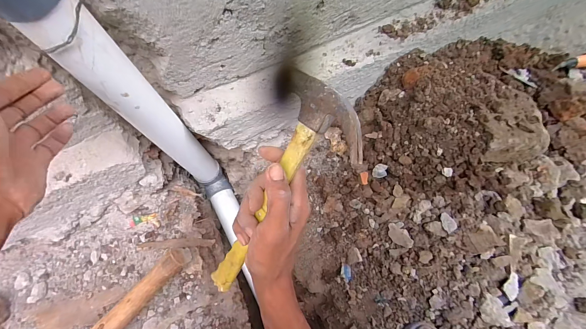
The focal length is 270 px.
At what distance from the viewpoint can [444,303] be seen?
1.679ft

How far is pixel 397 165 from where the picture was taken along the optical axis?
1.737 feet

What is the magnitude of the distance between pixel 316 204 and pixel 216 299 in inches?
11.12

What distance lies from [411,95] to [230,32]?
0.350m

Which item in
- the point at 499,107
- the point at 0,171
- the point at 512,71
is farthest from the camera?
the point at 512,71

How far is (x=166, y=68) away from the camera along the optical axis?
40.4cm

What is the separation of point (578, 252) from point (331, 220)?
520 mm

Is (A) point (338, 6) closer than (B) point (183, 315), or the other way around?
(A) point (338, 6)

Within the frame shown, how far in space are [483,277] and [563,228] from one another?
0.220 meters

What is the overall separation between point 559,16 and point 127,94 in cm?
98.1

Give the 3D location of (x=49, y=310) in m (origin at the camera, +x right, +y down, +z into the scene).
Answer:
(-0.453, 0.272, 0.512)

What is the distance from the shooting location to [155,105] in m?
0.421

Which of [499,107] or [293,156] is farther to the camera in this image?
[499,107]

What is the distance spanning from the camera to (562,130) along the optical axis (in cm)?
60.8

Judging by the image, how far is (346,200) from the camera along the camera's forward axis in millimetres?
579

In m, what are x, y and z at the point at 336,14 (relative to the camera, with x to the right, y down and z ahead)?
(0.072, -0.250, 0.456)

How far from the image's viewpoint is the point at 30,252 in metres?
0.534

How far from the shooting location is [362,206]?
1.853 feet

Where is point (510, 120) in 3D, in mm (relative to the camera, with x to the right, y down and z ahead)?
(393, -80, 498)

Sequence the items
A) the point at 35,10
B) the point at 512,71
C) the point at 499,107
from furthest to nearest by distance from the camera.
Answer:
the point at 512,71 > the point at 499,107 > the point at 35,10

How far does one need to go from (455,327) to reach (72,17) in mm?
720

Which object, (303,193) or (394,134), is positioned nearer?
(303,193)

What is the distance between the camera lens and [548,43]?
706 mm
